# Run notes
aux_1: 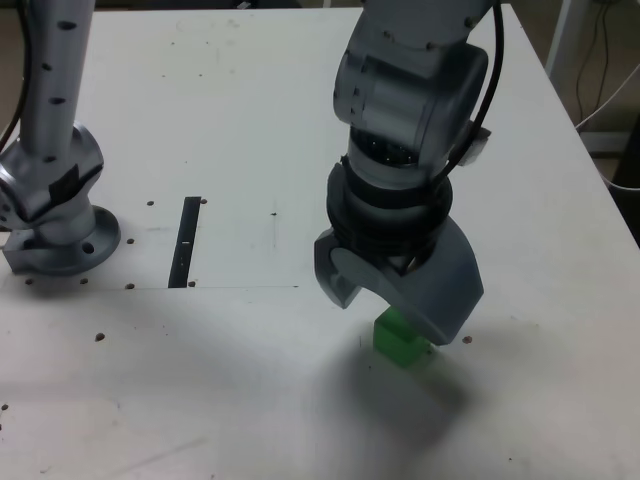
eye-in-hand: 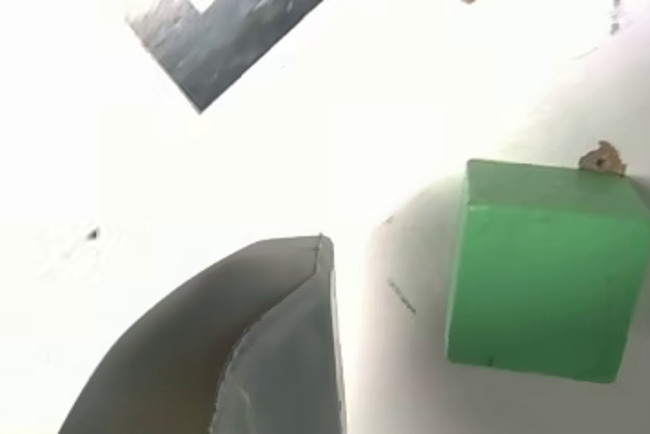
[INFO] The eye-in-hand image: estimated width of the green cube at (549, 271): 4 cm.
